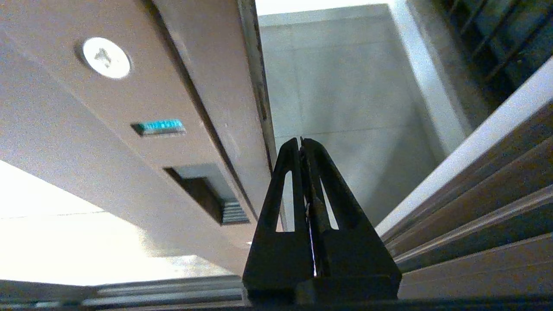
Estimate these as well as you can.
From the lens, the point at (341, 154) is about 61.6 inches away.
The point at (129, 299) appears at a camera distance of 43.1 inches.
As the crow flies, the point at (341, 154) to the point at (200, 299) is 38.9 inches.
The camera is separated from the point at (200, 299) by 42.0 inches.
